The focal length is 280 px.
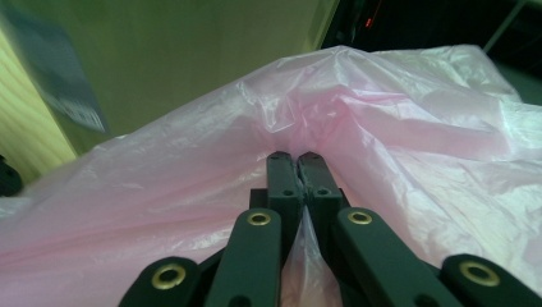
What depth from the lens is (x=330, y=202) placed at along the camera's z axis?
7.8 cm

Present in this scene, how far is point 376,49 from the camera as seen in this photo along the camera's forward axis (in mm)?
1823

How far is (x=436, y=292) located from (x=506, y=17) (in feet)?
5.856

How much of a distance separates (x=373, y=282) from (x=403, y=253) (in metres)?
0.010

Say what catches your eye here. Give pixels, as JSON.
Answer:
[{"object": "pink plastic bag", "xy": [357, 120]}]

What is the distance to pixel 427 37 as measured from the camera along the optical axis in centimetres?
133.8

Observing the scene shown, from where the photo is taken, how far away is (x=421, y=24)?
1.376m

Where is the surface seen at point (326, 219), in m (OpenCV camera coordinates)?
(0.016, 0.019, 0.078)

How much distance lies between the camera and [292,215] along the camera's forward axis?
79 millimetres

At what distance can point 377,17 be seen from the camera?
1776mm

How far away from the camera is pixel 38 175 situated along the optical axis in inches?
7.66

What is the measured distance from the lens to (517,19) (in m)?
1.299

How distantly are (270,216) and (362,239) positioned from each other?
2.3cm

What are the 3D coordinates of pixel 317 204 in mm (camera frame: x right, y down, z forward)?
(13, 14, 78)
